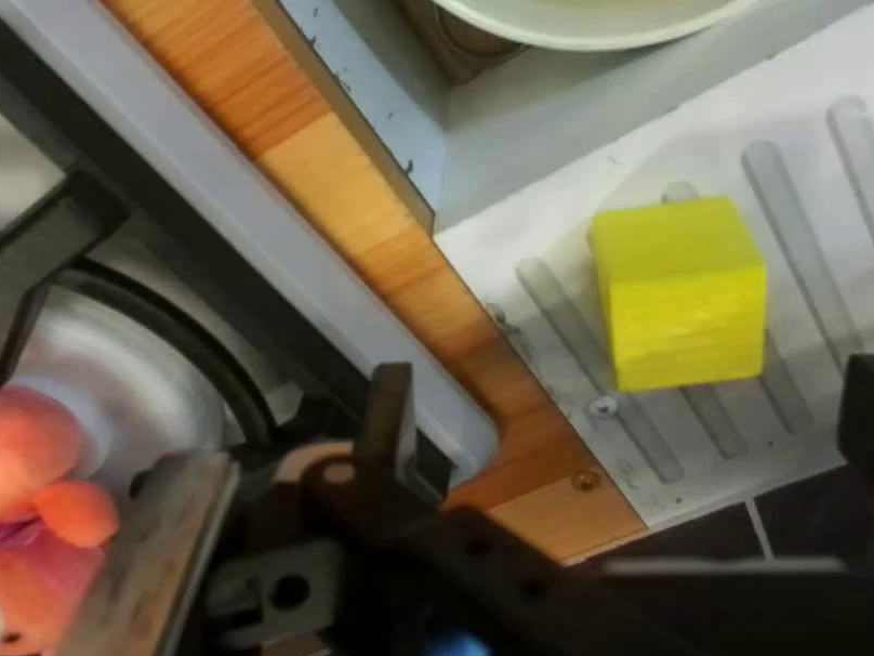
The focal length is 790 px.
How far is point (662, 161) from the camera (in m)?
0.166
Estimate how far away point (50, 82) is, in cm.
13.8
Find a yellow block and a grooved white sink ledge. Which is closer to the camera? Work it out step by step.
Yellow block: at (683, 292), depth ≈ 14.9 cm
Grooved white sink ledge: at (833, 196), depth ≈ 17.0 cm
Depths: 14.9 < 17.0
Closer to the camera: yellow block
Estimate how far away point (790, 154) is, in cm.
16.5
